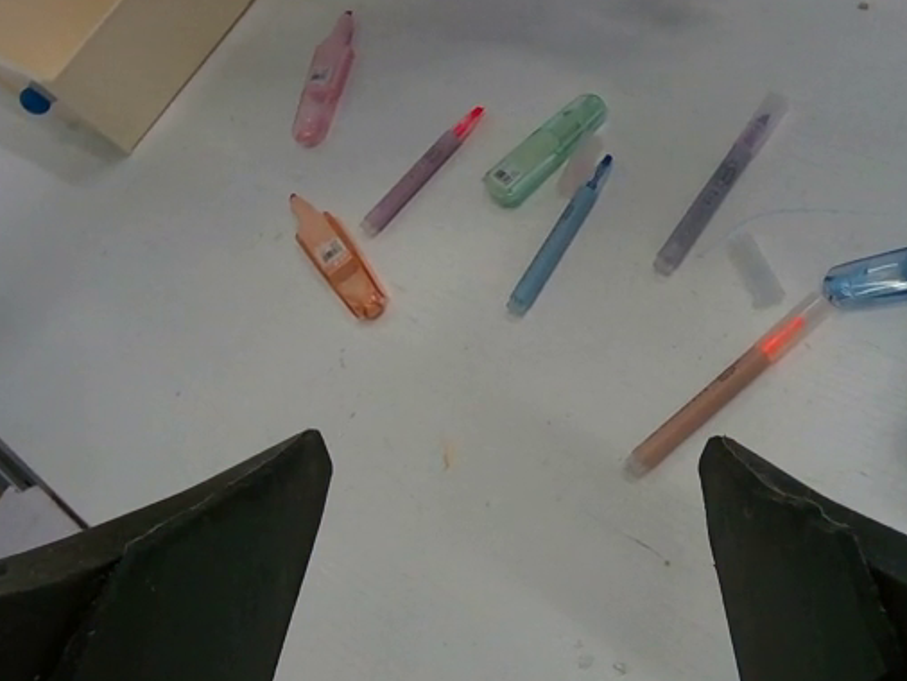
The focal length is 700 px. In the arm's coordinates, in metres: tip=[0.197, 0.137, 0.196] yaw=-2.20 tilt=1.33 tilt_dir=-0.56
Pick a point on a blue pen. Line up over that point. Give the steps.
Blue pen: at (560, 233)
Spot straight below the gripper: (643, 577)
Error right in the image: about -0.034 m
Error up in the image: about 0.181 m
Image right, in the arm's axes = (cos(yaw), sin(yaw)) = (cos(-2.20), sin(-2.20)) = (-0.589, -0.808)
Image up, in the arm's axes = (-sin(yaw), cos(yaw)) = (0.808, -0.589)
Move = error right * image right + error up * image up = -0.034 * (-0.589, -0.808) + 0.181 * (0.808, -0.589) = (0.166, -0.079) m
Goal = tip + move = (0.197, 0.137) + (0.166, -0.079) = (0.363, 0.058) m
Length of the move = sqrt(0.166^2 + (-0.079)^2) = 0.184 m
Lined up to begin with (within 0.02 m)? 0.184 >= 0.02, so no
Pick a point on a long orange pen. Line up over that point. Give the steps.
Long orange pen: at (723, 386)
Spot straight below the gripper: (643, 577)
Error right in the image: about 0.043 m
Error up in the image: about 0.083 m
Image right, in the arm's axes = (cos(yaw), sin(yaw)) = (cos(-2.20), sin(-2.20)) = (-0.589, -0.808)
Image up, in the arm's axes = (-sin(yaw), cos(yaw)) = (0.808, -0.589)
Move = error right * image right + error up * image up = 0.043 * (-0.589, -0.808) + 0.083 * (0.808, -0.589) = (0.042, -0.084) m
Goal = tip + move = (0.197, 0.137) + (0.042, -0.084) = (0.239, 0.053) m
Length of the move = sqrt(0.042^2 + (-0.084)^2) = 0.094 m
Lined up to begin with (within 0.02 m)? 0.094 >= 0.02, so no
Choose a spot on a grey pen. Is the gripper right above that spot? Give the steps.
Grey pen: at (719, 183)
Spot straight below the gripper: (643, 577)
Error right in the image: about 0.053 m
Error up in the image: about 0.199 m
Image right, in the arm's axes = (cos(yaw), sin(yaw)) = (cos(-2.20), sin(-2.20)) = (-0.589, -0.808)
Image up, in the arm's axes = (-sin(yaw), cos(yaw)) = (0.808, -0.589)
Move = error right * image right + error up * image up = 0.053 * (-0.589, -0.808) + 0.199 * (0.808, -0.589) = (0.130, -0.160) m
Goal = tip + move = (0.197, 0.137) + (0.130, -0.160) = (0.327, -0.023) m
Length of the move = sqrt(0.130^2 + (-0.160)^2) = 0.206 m
Lined up (within 0.02 m)? 0.206 >= 0.02, so no
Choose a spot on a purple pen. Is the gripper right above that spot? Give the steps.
Purple pen: at (422, 169)
Spot straight below the gripper: (643, 577)
Error right in the image: about -0.119 m
Error up in the image: about 0.244 m
Image right, in the arm's axes = (cos(yaw), sin(yaw)) = (cos(-2.20), sin(-2.20)) = (-0.589, -0.808)
Image up, in the arm's axes = (-sin(yaw), cos(yaw)) = (0.808, -0.589)
Move = error right * image right + error up * image up = -0.119 * (-0.589, -0.808) + 0.244 * (0.808, -0.589) = (0.267, -0.048) m
Goal = tip + move = (0.197, 0.137) + (0.267, -0.048) = (0.464, 0.089) m
Length of the move = sqrt(0.267^2 + (-0.048)^2) = 0.271 m
Lined up (within 0.02 m)? 0.271 >= 0.02, so no
